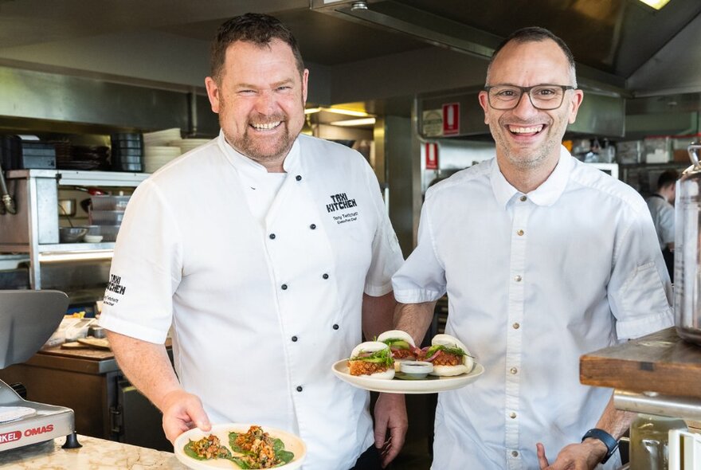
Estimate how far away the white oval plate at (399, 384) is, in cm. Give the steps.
Endpoints: (332, 370), (482, 374)
True size ≈ 32.0 cm
Size in pixels = √((482 - 332)² + (374 - 370)²) = 150 px
Focal length ≈ 760 px
Distance = focal length × true size / size in pixels = 760 × 32.0 / 150 = 162.1 cm
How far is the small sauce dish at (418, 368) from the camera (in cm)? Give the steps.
Endpoints: (399, 369), (433, 370)
True size ≈ 8.0 cm
Size in pixels = √((433 - 399)² + (370 - 369)²) = 34 px
Distance = focal length × true size / size in pixels = 760 × 8.0 / 34 = 178.8 cm
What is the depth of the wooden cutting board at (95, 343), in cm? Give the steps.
Endpoints: (76, 341), (109, 344)
True size ≈ 14.4 cm
Size in pixels = √((109 - 76)² + (344 - 341)²) = 33 px
Distance = focal length × true size / size in pixels = 760 × 14.4 / 33 = 331.6 cm
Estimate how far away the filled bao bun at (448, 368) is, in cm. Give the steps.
Endpoints: (433, 363), (474, 363)
True size ≈ 9.6 cm
Size in pixels = 474 - 433 = 41 px
Distance = focal length × true size / size in pixels = 760 × 9.6 / 41 = 178.0 cm
